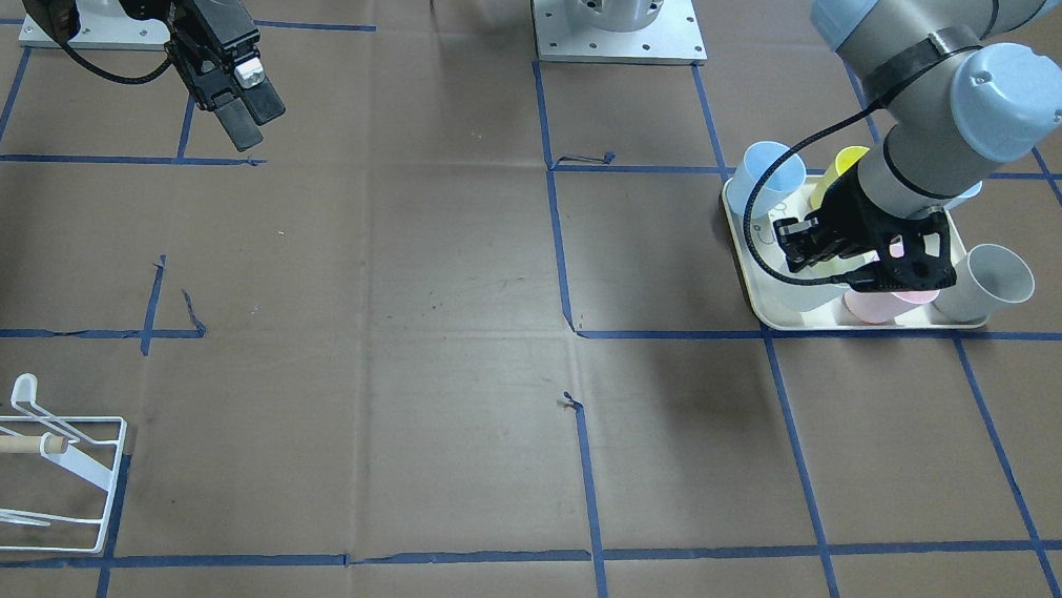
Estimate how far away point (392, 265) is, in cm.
89.9
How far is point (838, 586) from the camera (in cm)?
74.3
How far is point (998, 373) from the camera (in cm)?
86.7
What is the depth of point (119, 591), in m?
0.710
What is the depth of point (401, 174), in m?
0.963
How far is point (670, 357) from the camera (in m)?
0.859
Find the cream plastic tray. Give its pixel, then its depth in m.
(930, 321), 0.893 m
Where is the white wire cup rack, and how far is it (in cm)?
(24, 479), 76.2 cm
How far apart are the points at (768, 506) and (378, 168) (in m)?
0.598
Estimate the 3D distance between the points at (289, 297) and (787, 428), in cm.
58.9
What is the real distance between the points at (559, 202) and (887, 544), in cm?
51.4
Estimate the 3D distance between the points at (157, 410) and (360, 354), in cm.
22.9
